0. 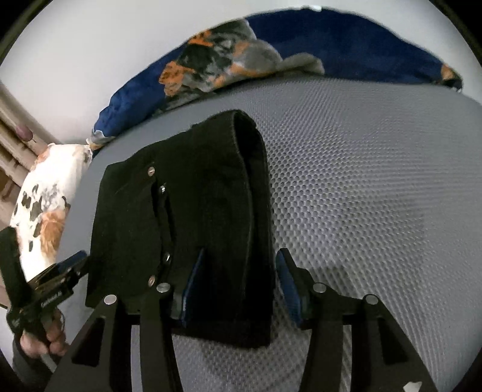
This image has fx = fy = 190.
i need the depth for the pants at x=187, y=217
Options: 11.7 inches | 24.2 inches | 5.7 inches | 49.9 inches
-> 5.7 inches
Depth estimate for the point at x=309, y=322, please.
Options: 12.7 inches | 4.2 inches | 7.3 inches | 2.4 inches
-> 2.4 inches
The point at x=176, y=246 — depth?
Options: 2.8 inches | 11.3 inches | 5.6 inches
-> 5.6 inches
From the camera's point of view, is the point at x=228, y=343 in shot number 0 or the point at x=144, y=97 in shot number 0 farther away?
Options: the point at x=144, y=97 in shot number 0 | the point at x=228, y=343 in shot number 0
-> the point at x=144, y=97 in shot number 0
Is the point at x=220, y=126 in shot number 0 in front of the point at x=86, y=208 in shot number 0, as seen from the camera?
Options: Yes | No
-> Yes
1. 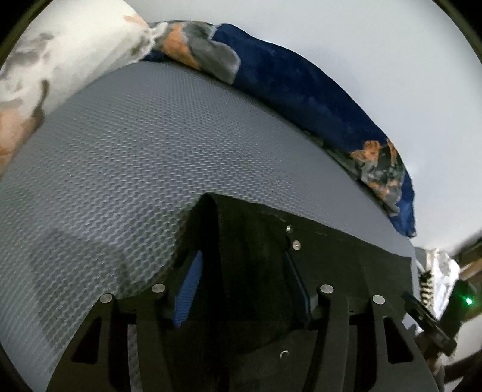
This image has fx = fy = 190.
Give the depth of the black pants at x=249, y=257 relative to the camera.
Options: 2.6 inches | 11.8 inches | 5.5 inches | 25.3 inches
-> 5.5 inches
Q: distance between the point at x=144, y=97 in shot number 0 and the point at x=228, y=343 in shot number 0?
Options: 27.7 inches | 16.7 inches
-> 16.7 inches
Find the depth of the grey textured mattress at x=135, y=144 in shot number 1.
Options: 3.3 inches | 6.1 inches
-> 6.1 inches
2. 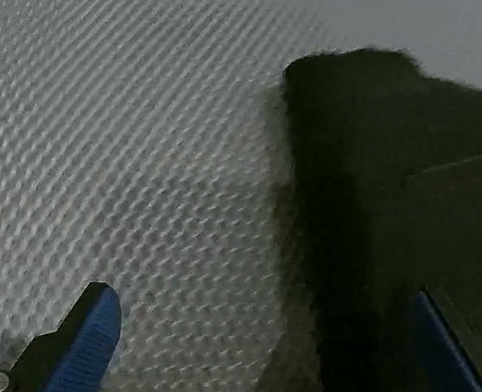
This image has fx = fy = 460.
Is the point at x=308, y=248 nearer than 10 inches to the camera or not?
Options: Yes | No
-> Yes
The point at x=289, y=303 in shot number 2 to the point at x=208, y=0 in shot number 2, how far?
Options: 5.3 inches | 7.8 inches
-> 5.3 inches
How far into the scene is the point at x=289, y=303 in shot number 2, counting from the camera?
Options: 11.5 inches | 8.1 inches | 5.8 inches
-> 5.8 inches
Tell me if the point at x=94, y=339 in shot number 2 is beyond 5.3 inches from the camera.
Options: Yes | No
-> No
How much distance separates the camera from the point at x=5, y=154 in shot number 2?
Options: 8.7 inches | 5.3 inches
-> 5.3 inches
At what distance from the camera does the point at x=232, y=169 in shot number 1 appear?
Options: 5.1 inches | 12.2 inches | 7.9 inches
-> 7.9 inches
